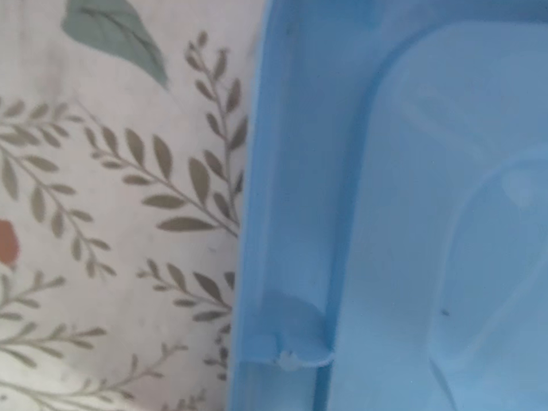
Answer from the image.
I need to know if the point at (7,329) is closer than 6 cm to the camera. no
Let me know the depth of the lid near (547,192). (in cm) 8.8 cm, roughly.
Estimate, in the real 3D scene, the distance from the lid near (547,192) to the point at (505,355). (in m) About 0.035 m.
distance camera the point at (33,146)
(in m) Estimated at 0.076 m.
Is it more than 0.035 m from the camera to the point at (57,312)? yes
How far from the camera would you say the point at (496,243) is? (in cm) Its depth is about 8.8 cm.
